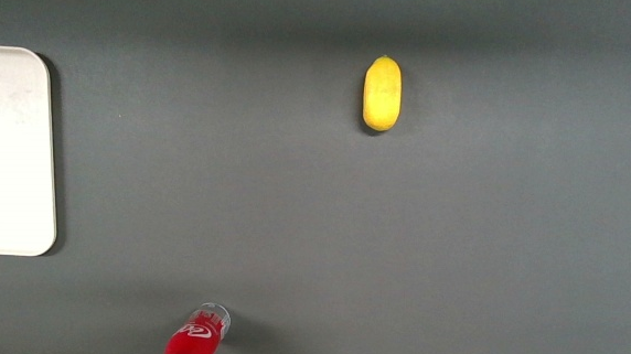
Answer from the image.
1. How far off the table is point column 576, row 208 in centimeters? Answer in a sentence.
Point column 576, row 208 is 0.0cm above the table.
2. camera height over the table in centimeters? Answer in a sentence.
The lens's height over the table is 58.2cm.
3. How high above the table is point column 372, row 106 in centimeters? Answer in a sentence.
Relative to the table, the height of point column 372, row 106 is 4.3cm.
